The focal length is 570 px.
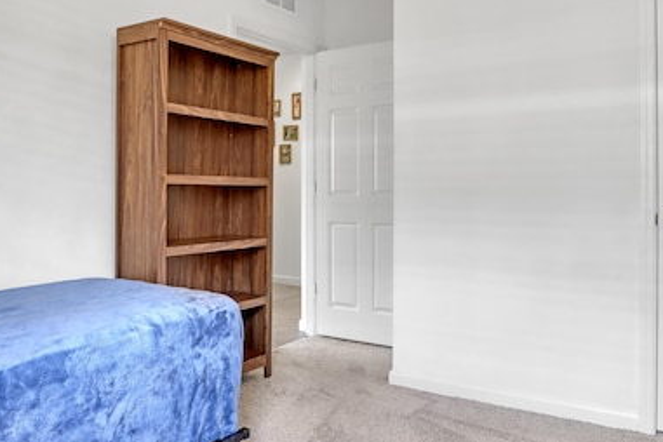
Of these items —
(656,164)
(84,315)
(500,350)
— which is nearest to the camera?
(84,315)

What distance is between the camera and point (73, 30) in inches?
104

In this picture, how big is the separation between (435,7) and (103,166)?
184cm

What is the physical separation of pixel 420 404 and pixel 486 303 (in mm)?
583

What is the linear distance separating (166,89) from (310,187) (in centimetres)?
167

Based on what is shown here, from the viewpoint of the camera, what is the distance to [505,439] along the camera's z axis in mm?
2440

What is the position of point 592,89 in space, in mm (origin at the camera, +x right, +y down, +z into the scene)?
(1178, -592, 2472)

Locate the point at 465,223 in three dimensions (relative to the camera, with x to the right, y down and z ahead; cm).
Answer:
(68, 1, 288)

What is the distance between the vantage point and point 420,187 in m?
3.02

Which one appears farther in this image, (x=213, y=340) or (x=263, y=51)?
(x=263, y=51)

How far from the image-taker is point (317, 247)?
163 inches

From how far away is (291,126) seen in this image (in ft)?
19.8

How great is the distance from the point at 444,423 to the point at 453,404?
24cm

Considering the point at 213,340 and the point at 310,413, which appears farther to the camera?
the point at 310,413

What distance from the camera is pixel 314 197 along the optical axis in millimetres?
4131

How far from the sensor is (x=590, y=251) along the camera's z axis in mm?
2535

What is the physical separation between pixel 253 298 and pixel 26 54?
1600 mm

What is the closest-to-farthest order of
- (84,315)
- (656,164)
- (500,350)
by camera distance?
(84,315) → (656,164) → (500,350)

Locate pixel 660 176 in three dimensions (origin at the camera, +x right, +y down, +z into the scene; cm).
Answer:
(143, -19, 239)

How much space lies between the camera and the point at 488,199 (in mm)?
2801

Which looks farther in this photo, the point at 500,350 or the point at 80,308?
the point at 500,350

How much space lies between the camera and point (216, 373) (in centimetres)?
214

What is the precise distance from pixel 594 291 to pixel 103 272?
2282 mm
